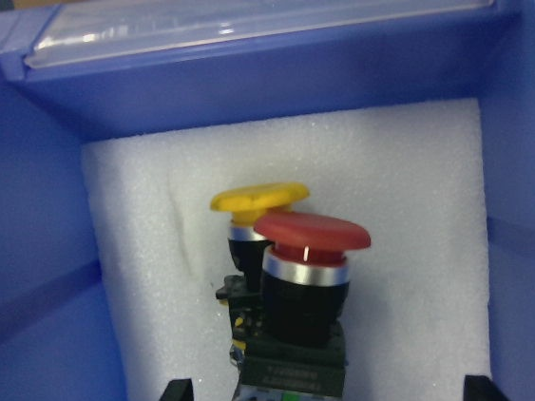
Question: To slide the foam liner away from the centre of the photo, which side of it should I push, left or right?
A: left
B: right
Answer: A

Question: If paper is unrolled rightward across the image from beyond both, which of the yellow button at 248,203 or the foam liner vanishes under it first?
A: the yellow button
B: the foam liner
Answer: A

